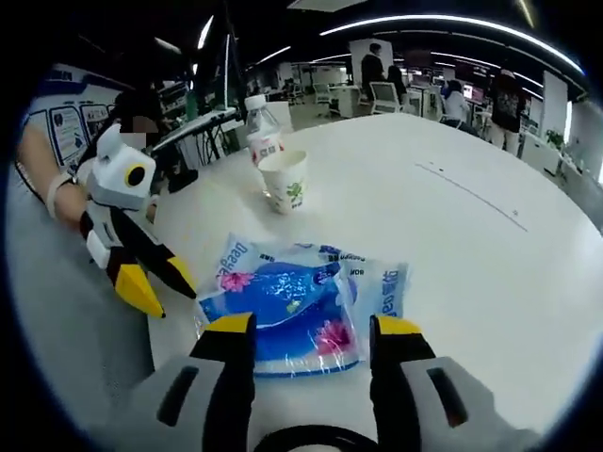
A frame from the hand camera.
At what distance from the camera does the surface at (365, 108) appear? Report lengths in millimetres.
2982mm
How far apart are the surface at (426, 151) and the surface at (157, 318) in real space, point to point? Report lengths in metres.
0.66m
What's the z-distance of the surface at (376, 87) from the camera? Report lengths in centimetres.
208cm
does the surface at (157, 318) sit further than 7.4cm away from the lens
yes
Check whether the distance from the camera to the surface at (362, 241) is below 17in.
yes
